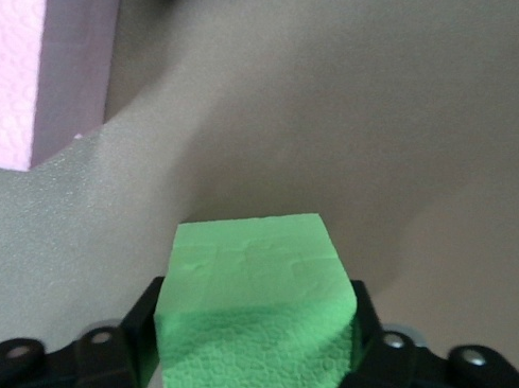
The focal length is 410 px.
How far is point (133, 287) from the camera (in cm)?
17.9
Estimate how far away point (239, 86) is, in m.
0.162
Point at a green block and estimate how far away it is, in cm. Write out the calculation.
Location: (256, 309)
Endpoints: (156, 309), (355, 309)
Apparent span = 355 - 156 = 199 px
Real span ≈ 5.6 cm
Distance from the camera = focal length × real span / apparent span = 410 × 5.6 / 199 = 11.5 cm
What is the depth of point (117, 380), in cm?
8.9
